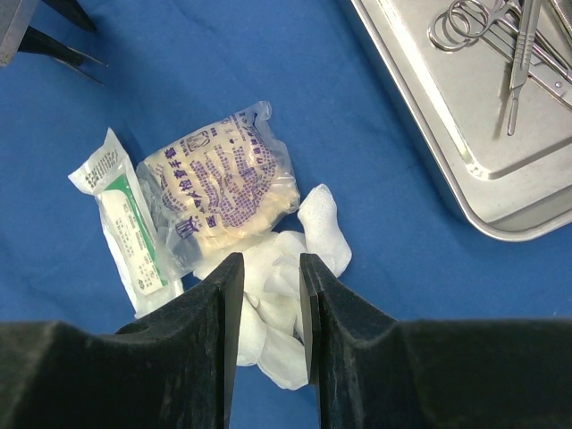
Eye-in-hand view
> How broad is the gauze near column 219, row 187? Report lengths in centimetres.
9.5
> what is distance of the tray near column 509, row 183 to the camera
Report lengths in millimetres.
231
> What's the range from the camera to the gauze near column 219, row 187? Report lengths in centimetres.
21.0
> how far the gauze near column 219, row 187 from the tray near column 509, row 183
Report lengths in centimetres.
18.9
